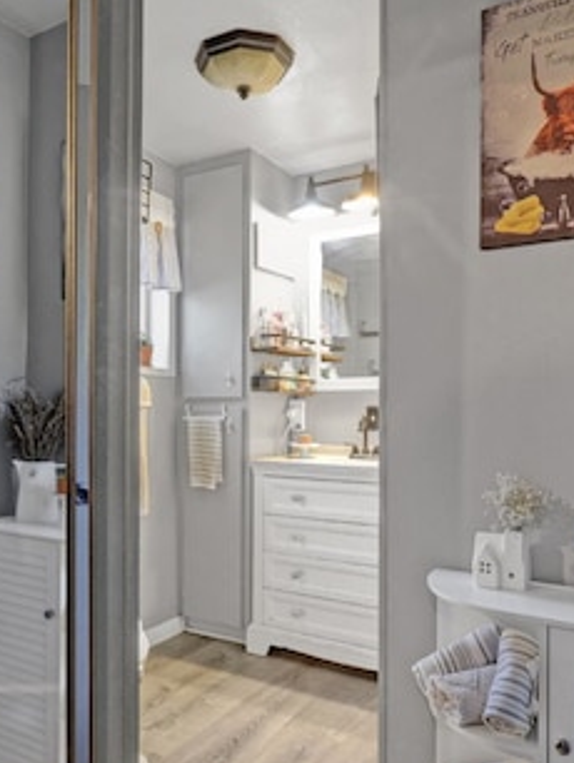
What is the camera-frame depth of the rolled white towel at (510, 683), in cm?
134.7
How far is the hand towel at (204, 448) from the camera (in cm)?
359.2
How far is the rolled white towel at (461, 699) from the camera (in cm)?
141.2
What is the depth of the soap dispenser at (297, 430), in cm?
384.2
